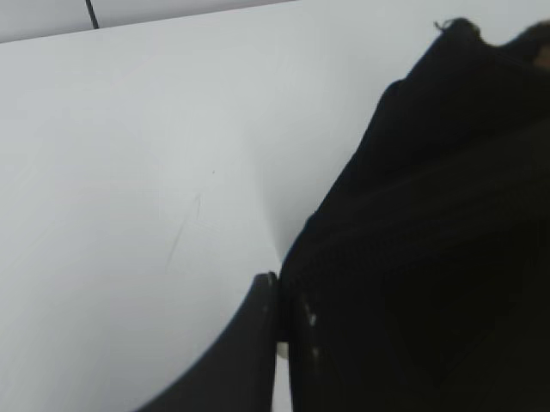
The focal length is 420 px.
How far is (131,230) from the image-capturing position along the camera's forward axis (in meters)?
0.262

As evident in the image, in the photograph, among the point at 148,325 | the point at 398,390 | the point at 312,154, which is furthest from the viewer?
the point at 312,154

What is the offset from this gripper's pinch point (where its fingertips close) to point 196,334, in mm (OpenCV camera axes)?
(-46, 44, 111)

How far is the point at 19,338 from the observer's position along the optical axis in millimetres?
222

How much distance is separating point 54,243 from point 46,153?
2.83 inches

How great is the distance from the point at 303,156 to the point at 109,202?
0.452ft

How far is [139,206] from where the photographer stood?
272 mm

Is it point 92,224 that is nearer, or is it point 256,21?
point 92,224

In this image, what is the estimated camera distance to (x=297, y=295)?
10.3 cm

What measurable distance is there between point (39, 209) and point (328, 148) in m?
0.200

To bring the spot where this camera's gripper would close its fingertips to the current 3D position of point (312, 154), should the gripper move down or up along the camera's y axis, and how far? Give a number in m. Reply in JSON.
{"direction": "up", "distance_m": 0.062}

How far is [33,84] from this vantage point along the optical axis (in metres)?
0.324

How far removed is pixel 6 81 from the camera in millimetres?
323

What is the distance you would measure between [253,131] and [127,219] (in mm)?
113

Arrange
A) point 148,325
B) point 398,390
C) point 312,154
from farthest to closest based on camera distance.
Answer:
point 312,154 → point 148,325 → point 398,390

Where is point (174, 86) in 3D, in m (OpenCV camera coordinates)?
(-0.082, -0.087, 0.339)

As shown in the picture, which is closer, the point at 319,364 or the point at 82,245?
the point at 319,364

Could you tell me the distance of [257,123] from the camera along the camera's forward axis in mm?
327

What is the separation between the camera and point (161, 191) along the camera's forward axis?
0.925 ft

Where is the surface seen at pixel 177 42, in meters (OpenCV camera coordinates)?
(-0.087, -0.132, 0.368)

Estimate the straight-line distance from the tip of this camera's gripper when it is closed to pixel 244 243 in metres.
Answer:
0.146

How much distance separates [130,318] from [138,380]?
33 mm

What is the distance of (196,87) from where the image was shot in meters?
0.342

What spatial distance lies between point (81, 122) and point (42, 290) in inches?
5.02

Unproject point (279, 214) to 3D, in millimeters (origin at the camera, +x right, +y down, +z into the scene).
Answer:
(2, 13, 278)

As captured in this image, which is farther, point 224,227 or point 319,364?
point 224,227

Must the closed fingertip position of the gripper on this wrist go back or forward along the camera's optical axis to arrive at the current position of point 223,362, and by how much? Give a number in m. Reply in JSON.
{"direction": "back", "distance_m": 0.045}
